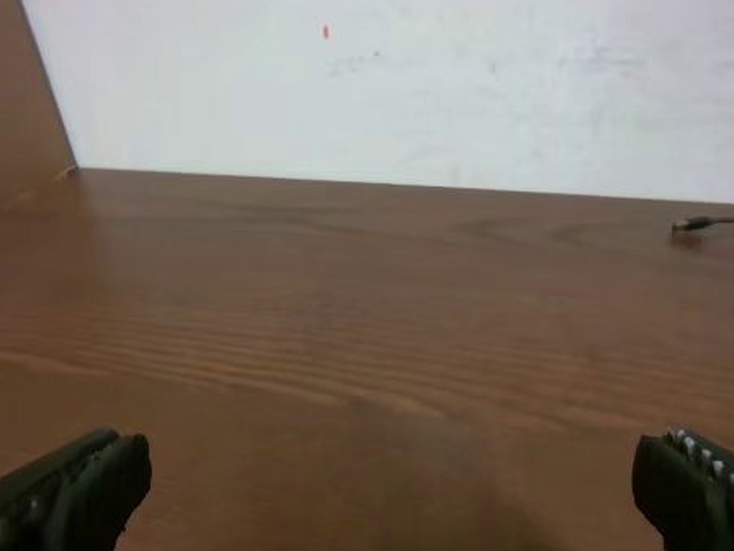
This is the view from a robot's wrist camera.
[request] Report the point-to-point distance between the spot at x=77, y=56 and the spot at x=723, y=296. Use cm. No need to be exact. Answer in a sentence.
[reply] The straight-line distance between the spot at x=77, y=56 and the spot at x=723, y=296 is 71cm.
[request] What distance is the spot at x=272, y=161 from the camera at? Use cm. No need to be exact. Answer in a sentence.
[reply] The distance from the camera to the spot at x=272, y=161 comes out to 64cm.
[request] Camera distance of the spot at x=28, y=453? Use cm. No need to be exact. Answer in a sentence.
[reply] Looking through the camera, the spot at x=28, y=453 is about 31cm away.
